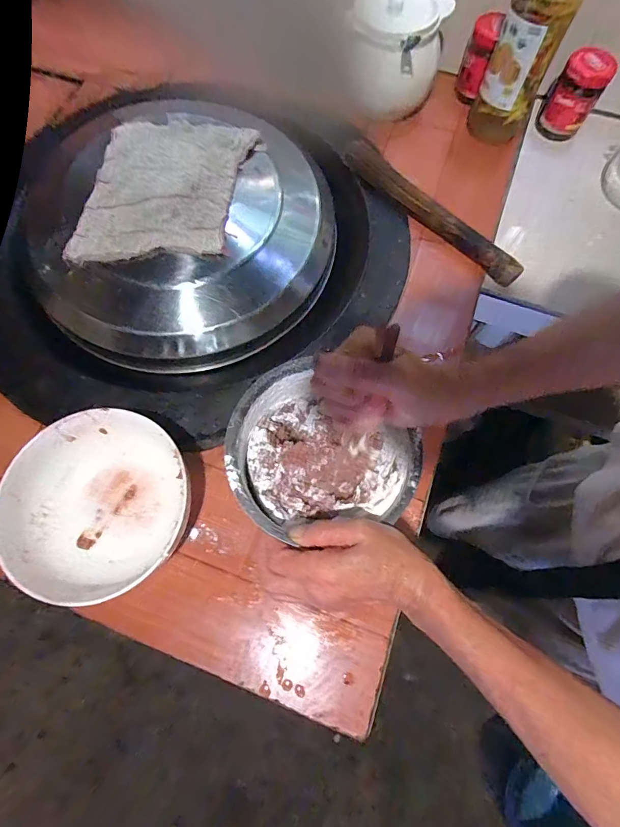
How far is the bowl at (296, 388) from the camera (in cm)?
38.8
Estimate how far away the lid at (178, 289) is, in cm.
55.7
